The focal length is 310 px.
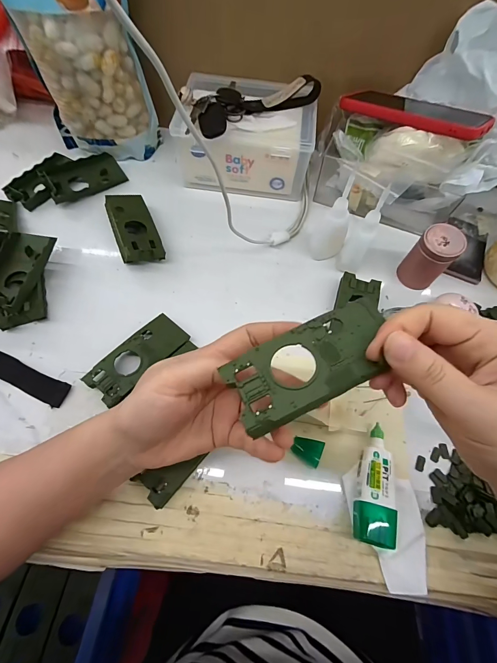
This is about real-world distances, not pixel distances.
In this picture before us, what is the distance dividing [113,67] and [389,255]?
1.327 feet

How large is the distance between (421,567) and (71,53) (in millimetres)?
635

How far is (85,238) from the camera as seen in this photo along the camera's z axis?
1.310 feet

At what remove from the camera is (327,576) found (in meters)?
0.25

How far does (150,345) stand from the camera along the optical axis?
322mm

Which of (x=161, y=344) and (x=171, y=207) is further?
(x=171, y=207)

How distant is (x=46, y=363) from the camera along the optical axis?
0.32 m

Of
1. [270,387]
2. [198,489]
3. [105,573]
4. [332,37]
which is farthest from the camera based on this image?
[332,37]

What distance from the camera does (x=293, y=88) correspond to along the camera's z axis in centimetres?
38.9

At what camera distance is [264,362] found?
0.18 metres

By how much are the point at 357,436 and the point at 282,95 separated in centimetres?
42.0

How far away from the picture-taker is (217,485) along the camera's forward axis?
11.04 inches

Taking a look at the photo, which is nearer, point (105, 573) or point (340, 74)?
point (105, 573)

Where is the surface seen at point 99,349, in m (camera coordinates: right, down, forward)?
(-0.160, 0.019, 0.329)

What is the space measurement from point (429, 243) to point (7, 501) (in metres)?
0.44

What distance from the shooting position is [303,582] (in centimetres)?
25.3

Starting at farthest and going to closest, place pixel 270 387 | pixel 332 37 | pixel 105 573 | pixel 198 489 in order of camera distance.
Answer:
pixel 332 37 → pixel 105 573 → pixel 198 489 → pixel 270 387

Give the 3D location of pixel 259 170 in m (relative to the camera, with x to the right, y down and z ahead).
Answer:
(0.014, -0.217, 0.411)

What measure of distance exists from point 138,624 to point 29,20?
73.0 cm

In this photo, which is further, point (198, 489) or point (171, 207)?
point (171, 207)

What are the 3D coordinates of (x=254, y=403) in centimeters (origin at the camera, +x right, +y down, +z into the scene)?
(0.3, 4.0, 17.0)

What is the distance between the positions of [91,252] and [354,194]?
1.168 feet

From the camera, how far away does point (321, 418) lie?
0.28 metres
